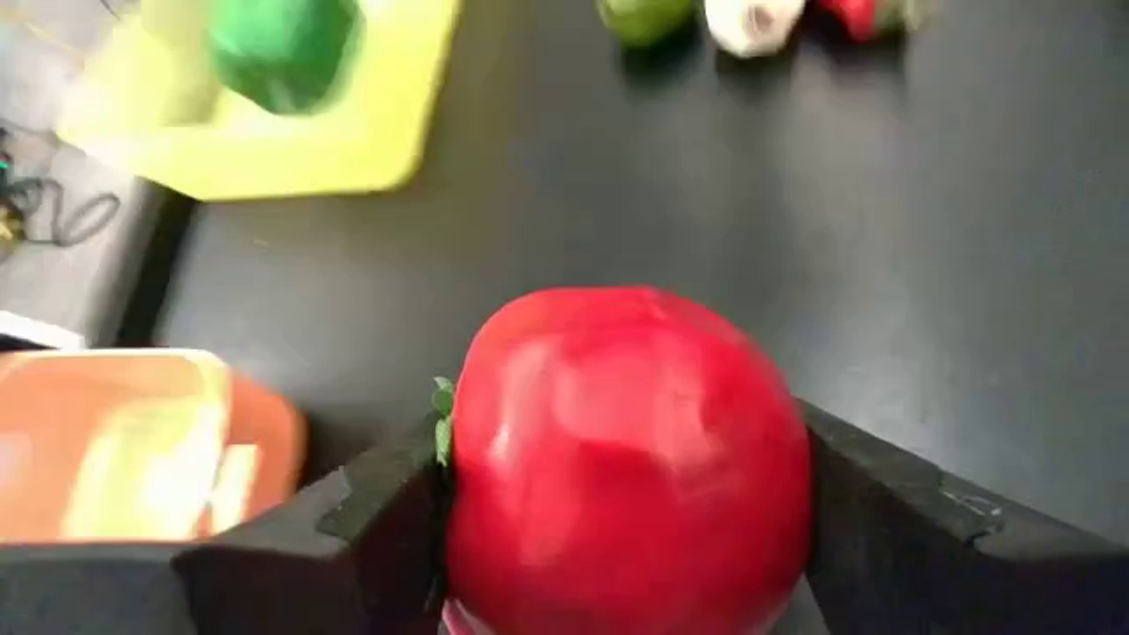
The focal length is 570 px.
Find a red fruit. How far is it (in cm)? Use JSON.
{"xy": [628, 528], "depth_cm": 7.3}
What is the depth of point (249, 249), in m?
0.332
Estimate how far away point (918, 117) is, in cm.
23.8
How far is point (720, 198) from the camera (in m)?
0.252
